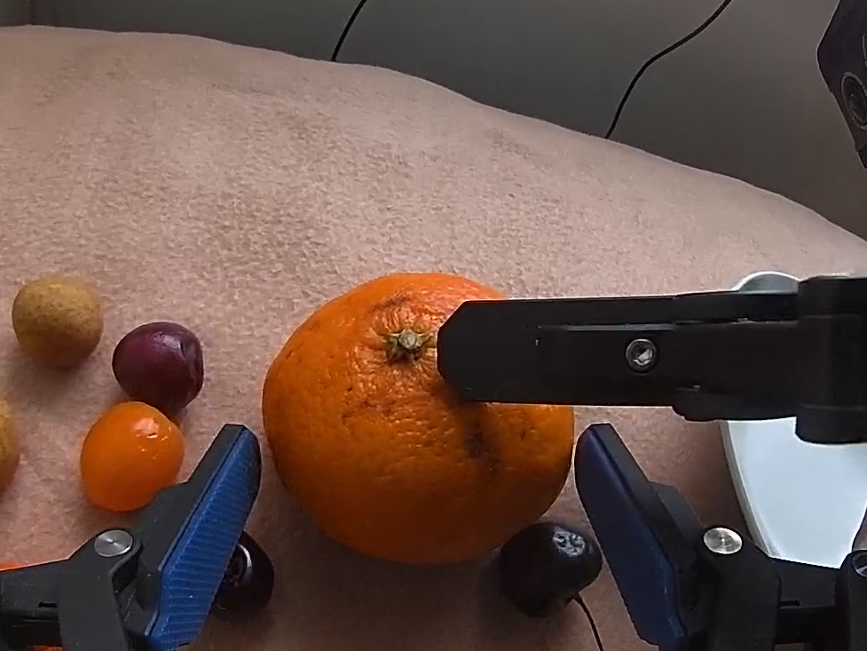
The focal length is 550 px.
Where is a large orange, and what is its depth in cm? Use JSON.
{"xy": [421, 424], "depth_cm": 9.9}
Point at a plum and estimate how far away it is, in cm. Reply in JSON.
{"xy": [159, 357], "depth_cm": 12.6}
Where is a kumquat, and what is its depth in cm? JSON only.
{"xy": [132, 455], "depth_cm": 10.9}
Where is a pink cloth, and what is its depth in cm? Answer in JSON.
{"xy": [252, 179], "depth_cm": 18.9}
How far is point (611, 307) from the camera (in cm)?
8.7
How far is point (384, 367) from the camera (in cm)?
10.5
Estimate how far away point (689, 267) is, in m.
0.249
